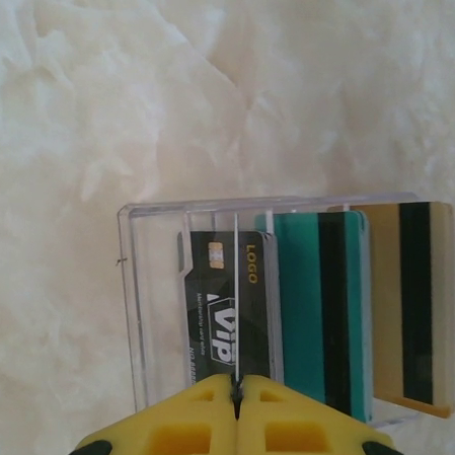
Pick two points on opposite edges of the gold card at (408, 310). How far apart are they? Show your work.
True size ≈ 8.8 cm
Edge pixels: (400, 203), (416, 409)
Size in the image = √((416 - 400)² + (409 - 203)²) = 207 px
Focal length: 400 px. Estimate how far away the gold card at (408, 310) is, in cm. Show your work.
Distance from the camera = focal length · true size / size in the image = 400 · 8.8 / 207 = 17.0 cm
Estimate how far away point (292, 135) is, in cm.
21.6
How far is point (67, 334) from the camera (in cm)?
17.6
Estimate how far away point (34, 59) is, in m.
0.164
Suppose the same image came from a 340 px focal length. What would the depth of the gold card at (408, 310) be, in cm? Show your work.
Distance from the camera = focal length · true size / size in the image = 340 · 8.8 / 207 = 14.5 cm
